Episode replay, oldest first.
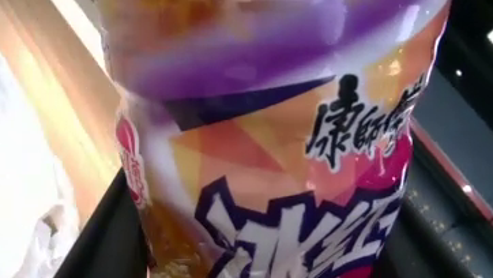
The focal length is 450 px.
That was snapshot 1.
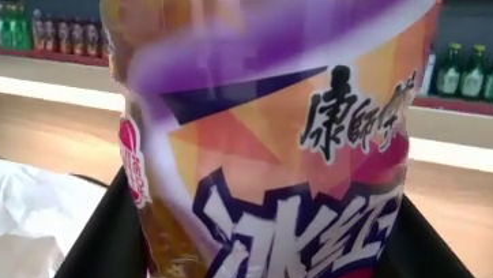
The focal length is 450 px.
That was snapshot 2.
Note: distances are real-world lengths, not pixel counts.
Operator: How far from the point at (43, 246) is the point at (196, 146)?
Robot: about 449 millimeters
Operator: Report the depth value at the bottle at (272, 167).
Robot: about 69 millimeters
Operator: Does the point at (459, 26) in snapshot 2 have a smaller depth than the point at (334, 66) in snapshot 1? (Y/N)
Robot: N
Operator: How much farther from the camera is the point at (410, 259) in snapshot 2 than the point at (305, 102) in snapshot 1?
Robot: 24 millimeters
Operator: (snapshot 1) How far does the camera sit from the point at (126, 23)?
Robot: about 65 millimeters
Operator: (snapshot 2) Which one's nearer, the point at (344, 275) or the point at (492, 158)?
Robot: the point at (344, 275)
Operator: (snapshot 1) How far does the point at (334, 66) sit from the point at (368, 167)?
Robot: about 20 millimeters
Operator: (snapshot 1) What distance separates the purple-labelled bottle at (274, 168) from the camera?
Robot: about 69 millimeters
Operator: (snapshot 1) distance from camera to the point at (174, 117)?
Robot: about 68 millimeters
